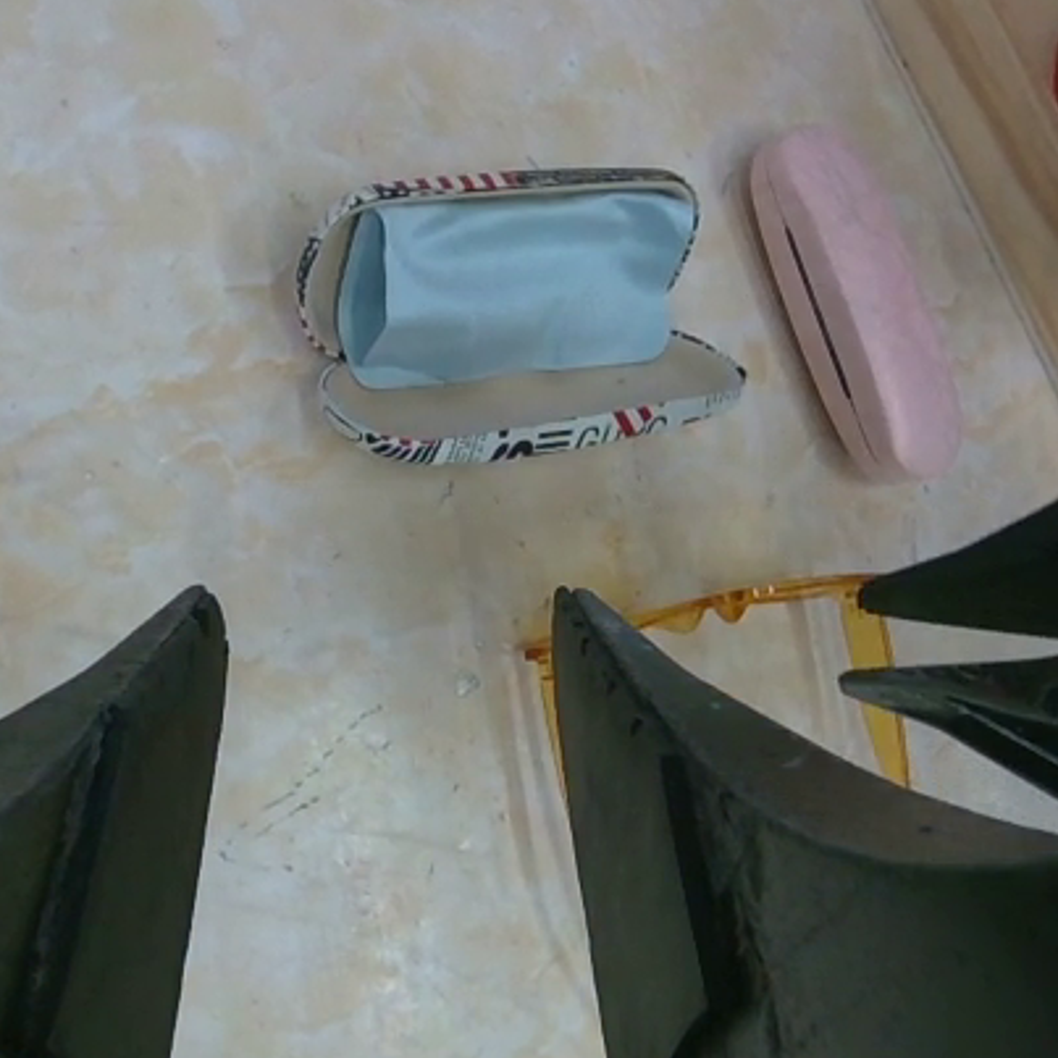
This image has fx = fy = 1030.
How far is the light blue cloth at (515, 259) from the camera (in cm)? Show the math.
Actual size ≈ 6.0 cm
Endpoints: (512, 200), (521, 370)
Size in pixels = √((521 - 512)² + (370 - 200)²) = 170 px
Distance = focal length · actual size / size in pixels = 1030 · 6.0 / 170 = 36.4 cm
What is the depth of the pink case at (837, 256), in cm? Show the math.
Actual size ≈ 15.2 cm
Endpoints: (792, 135), (920, 477)
Size in pixels = √((920 - 792)² + (477 - 135)²) = 365 px
Distance = focal length · actual size / size in pixels = 1030 · 15.2 / 365 = 42.9 cm
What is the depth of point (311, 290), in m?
0.323
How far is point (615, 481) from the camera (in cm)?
39.1
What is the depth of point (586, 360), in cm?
38.7
